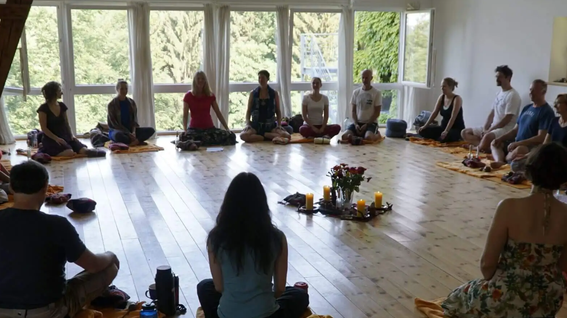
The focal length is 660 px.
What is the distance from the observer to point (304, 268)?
4.30 metres

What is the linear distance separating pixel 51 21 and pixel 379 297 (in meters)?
7.71

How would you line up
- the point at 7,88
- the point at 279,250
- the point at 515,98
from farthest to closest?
the point at 7,88 → the point at 515,98 → the point at 279,250

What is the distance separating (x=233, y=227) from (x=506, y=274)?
130 centimetres

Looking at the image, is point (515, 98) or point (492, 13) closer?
point (515, 98)

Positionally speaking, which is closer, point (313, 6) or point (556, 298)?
point (556, 298)

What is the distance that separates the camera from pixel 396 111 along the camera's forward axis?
11.7m

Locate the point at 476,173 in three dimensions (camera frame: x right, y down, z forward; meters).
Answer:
(2.14, 0.17, 7.32)

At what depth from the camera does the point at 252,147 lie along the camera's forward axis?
904 cm

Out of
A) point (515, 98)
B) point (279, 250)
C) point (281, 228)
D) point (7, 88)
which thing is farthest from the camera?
point (7, 88)

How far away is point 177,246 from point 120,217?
0.95 meters

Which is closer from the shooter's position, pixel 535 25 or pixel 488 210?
pixel 488 210

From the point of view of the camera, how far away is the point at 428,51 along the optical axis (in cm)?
1104

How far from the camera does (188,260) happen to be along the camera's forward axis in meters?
4.43

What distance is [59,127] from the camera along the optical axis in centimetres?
811

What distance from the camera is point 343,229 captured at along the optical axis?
5198mm

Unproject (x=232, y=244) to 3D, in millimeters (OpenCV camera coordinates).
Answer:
(-230, 384, 2922)

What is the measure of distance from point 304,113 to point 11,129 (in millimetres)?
4265

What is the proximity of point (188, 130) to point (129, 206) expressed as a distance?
341cm

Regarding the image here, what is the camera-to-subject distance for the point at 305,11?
1079 cm

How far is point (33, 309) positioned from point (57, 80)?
7412 mm

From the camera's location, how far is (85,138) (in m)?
9.88

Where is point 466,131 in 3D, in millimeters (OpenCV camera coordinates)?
(2518, -373, 9052)
